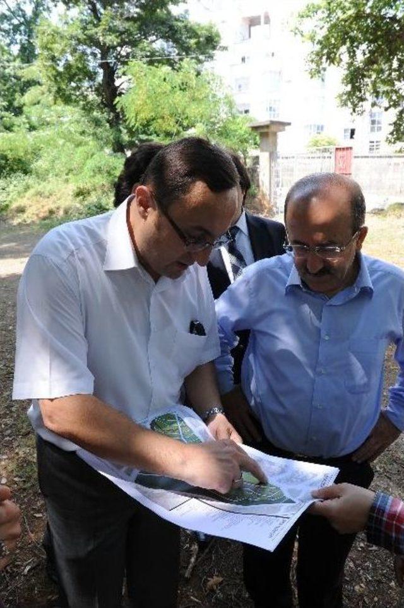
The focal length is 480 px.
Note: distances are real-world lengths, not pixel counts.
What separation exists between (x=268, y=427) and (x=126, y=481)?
72cm

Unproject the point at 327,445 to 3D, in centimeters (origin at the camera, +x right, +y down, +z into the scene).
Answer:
(46, 52, 175)

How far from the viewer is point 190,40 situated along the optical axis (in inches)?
653

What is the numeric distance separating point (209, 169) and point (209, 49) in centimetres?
1859

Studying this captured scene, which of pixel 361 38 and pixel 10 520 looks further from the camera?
pixel 361 38

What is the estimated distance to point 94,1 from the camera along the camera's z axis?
1515 centimetres

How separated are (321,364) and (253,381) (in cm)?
30

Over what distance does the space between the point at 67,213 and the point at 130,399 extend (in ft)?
47.9

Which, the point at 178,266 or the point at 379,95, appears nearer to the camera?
the point at 178,266

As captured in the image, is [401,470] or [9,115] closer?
[401,470]

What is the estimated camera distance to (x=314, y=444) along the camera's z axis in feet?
5.78

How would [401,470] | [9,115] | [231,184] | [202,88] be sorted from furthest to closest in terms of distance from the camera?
[9,115] > [202,88] > [401,470] > [231,184]

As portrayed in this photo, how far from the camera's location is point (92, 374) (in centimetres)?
131

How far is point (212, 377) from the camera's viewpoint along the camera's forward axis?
1706 millimetres

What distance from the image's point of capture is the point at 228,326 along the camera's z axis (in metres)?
1.87

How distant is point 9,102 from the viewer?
22.3m

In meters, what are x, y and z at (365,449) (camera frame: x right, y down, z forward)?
(0.63, 0.56, 1.83)

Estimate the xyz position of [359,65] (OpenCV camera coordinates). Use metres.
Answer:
(3.25, -4.91, 9.81)

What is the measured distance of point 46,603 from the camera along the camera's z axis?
7.22 feet

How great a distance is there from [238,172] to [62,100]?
16294 mm

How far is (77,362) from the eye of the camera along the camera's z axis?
1.21m

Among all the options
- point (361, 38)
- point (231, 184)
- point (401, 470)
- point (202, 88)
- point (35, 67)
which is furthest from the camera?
point (35, 67)

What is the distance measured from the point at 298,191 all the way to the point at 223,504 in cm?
101
